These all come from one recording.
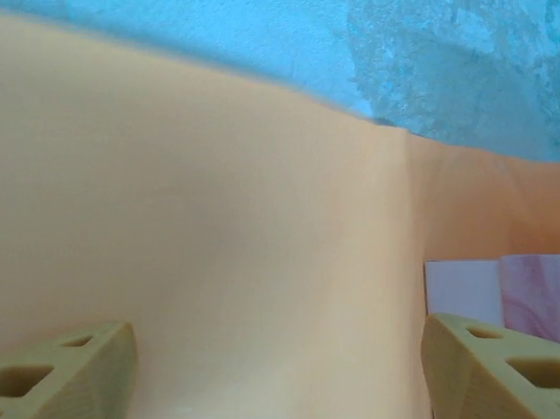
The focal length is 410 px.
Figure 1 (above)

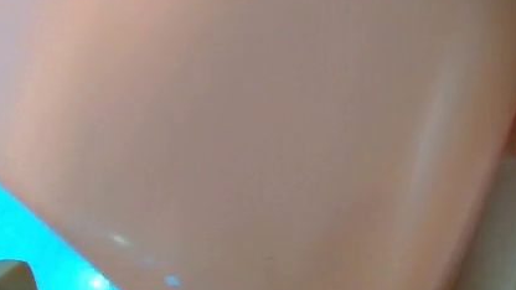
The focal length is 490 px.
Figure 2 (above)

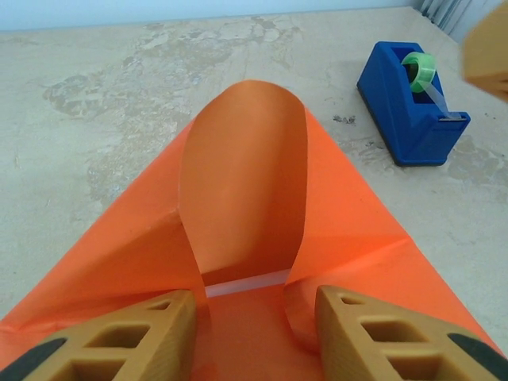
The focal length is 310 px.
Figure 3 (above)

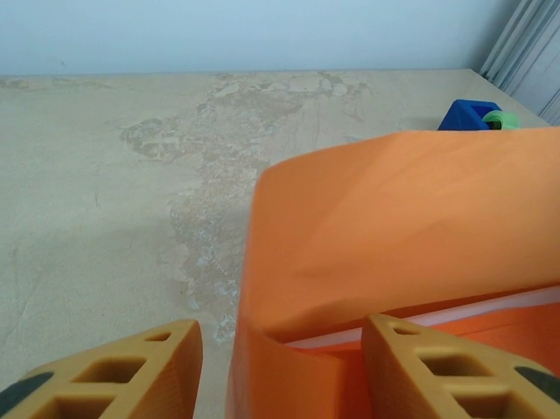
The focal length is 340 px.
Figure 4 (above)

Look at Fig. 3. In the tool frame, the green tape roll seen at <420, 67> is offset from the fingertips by 187 millimeters to the right, 43 millimeters up and 299 millimeters forward.
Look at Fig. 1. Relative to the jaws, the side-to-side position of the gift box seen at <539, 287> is 101 millimeters to the right.
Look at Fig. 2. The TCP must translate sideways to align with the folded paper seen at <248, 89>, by 6 millimeters to the left.
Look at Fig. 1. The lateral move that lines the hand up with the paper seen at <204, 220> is 24 millimeters to the left.
